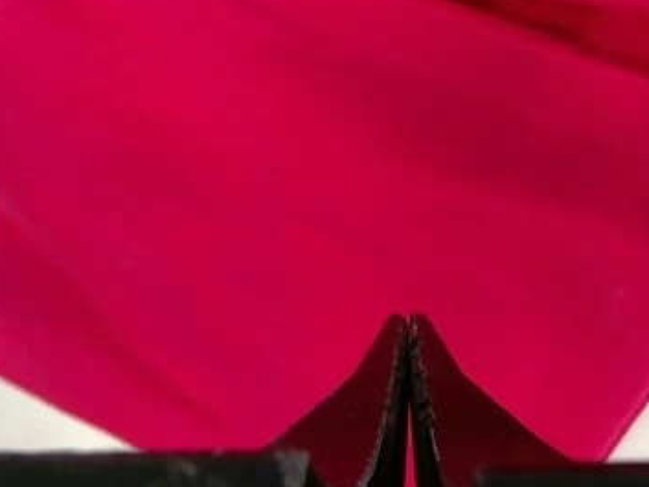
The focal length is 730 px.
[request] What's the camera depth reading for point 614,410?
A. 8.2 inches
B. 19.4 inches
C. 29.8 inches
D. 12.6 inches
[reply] A. 8.2 inches
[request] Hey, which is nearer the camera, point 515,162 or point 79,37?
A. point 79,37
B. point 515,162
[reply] B. point 515,162
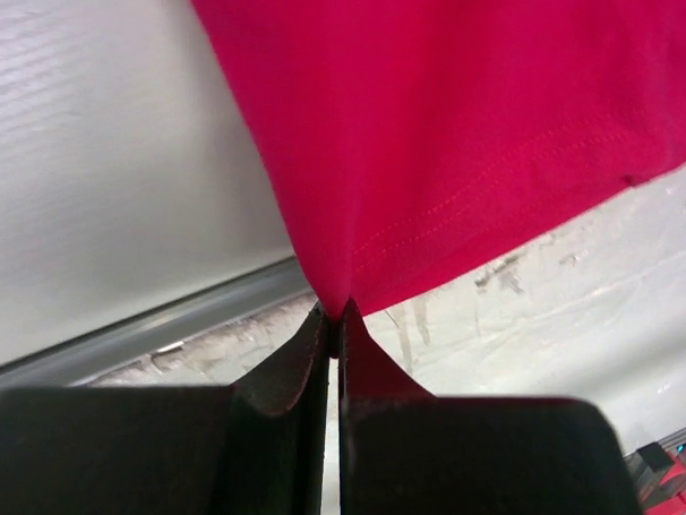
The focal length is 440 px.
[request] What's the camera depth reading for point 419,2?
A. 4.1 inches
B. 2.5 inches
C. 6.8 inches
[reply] A. 4.1 inches
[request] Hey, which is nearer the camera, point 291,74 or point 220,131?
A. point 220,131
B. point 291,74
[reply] B. point 291,74
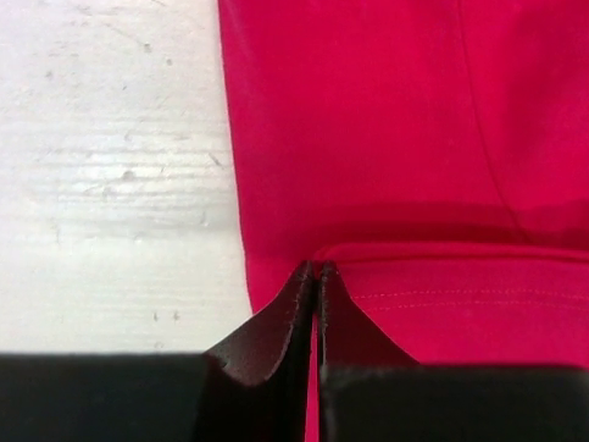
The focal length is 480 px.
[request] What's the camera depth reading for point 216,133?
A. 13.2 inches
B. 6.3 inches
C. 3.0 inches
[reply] B. 6.3 inches
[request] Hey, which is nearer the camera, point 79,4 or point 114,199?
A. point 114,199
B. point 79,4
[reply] B. point 79,4
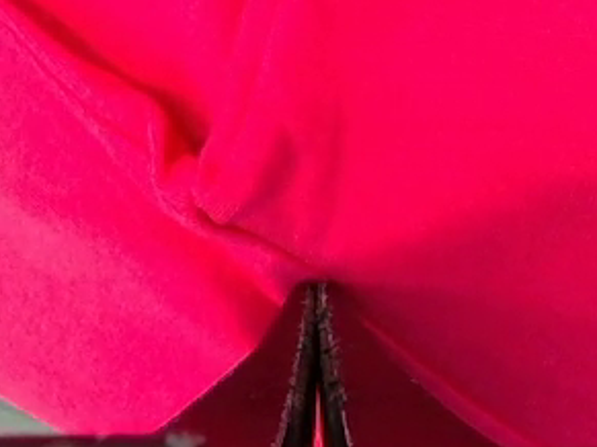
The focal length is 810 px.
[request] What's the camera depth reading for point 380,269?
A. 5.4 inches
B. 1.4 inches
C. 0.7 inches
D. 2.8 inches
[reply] A. 5.4 inches
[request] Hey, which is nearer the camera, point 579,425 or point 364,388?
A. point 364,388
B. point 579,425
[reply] A. point 364,388
